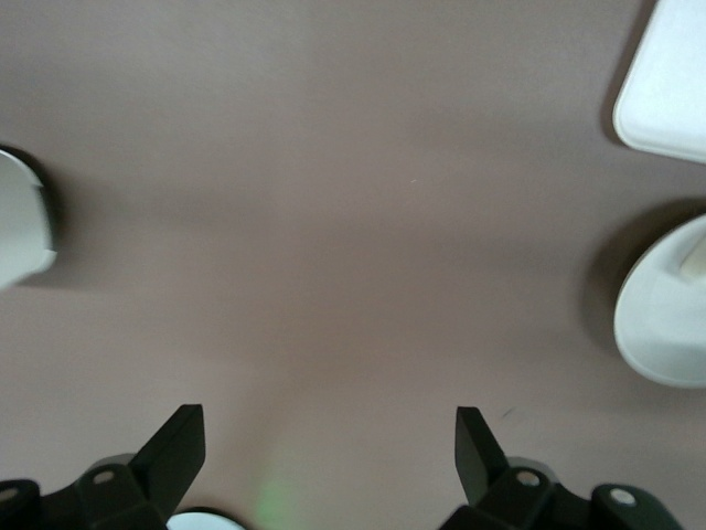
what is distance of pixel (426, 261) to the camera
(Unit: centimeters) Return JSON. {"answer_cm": 45.5}
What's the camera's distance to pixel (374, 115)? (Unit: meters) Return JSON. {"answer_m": 0.397}
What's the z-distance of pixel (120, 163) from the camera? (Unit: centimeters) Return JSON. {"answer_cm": 42.6}
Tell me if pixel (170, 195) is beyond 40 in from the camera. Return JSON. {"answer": false}
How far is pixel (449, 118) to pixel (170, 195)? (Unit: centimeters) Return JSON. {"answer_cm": 28.8}
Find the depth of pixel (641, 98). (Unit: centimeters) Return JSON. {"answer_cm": 37.8}
